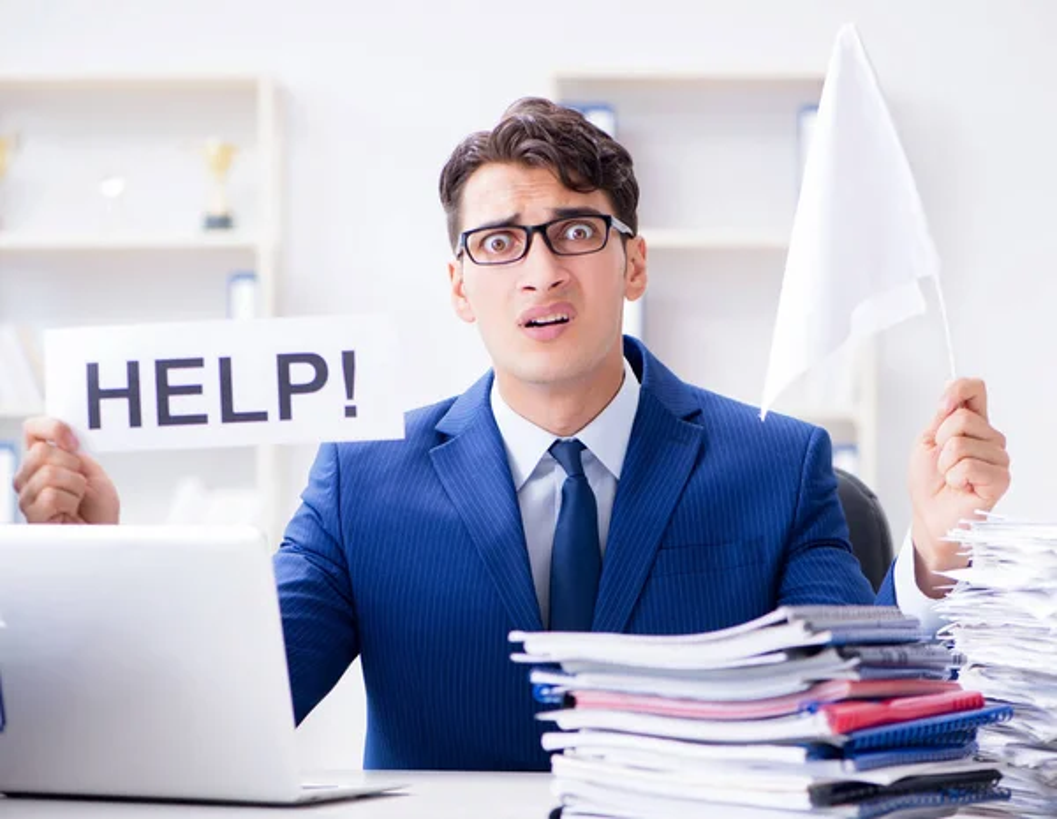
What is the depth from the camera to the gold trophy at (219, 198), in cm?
395.7
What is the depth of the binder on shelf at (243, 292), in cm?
391.4
